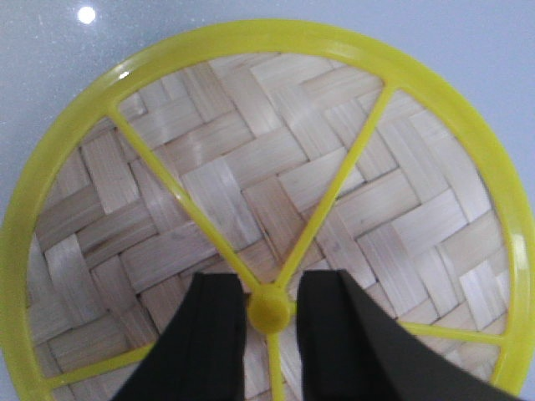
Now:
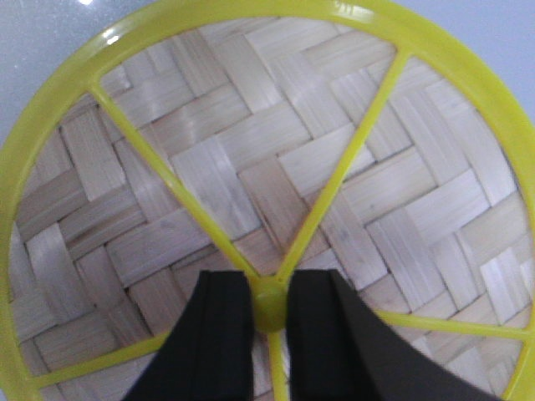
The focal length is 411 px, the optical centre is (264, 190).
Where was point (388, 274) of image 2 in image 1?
[376, 283]
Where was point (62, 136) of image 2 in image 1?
[82, 155]
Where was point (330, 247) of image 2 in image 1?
[324, 258]
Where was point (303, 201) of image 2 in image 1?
[300, 216]
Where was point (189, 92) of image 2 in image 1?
[198, 117]
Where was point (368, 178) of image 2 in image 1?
[358, 196]
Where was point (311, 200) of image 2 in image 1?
[307, 215]
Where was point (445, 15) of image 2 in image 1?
[427, 52]
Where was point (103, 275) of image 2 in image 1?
[116, 282]
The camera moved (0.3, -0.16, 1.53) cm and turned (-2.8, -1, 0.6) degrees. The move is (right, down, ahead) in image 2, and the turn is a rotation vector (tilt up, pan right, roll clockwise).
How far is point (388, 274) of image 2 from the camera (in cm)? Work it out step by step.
In image 1: (376, 283)
Lens distortion: small
With the camera's turn undone = (376, 283) rotated by (2.8, 1, -0.6) degrees = (383, 261)
Disparity in y = 261 - 274 = -13 px
Pixels from centre = 261 - 190 = 71 px
Depth = (focal length × move down - pixels from centre × move ahead) / disparity = (411 × (-0.16) - 71 × 1.53) / (-13) = (-65.76 - 108.63) / (-13) = -174.39 / (-13) = 13.4 cm
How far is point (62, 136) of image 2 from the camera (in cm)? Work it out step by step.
In image 1: (82, 155)
Lens distortion: small
With the camera's turn undone = (82, 155) rotated by (2.8, 1, -0.6) degrees = (89, 137)
Disparity in x = 89 - 62 = 27 px
Pixels from centre = 89 - 264 = -175 px
Depth = (focal length × move right - pixels from centre × move ahead) / disparity = (411 × 0.3 - (-175) × 1.53) / 27 = (123.3 - (-267.75)) / 27 = 391.05 / 27 = 14.5 cm
